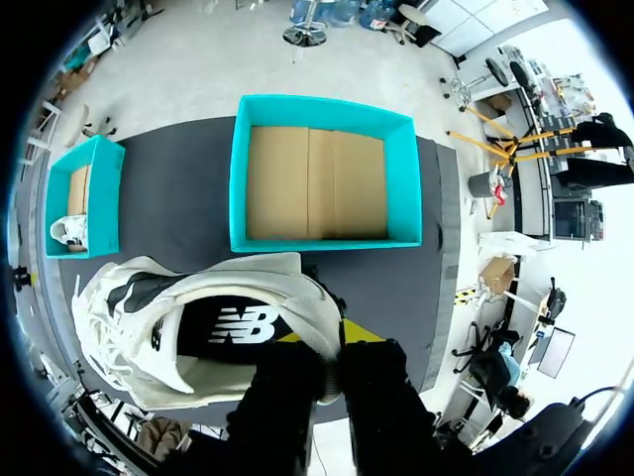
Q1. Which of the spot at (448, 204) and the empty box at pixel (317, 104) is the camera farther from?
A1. the spot at (448, 204)

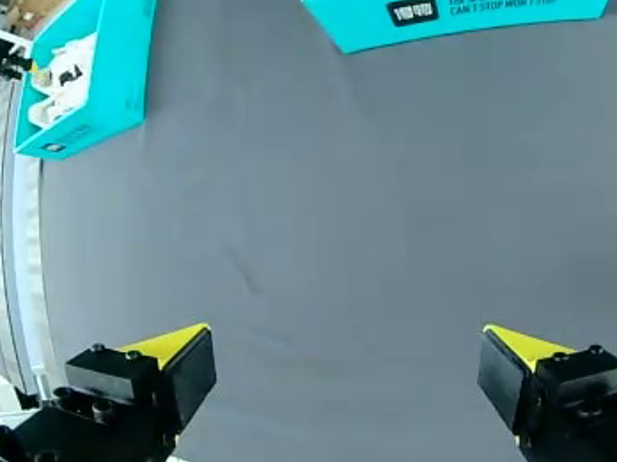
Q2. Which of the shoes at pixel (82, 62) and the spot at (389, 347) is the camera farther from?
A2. the shoes at pixel (82, 62)

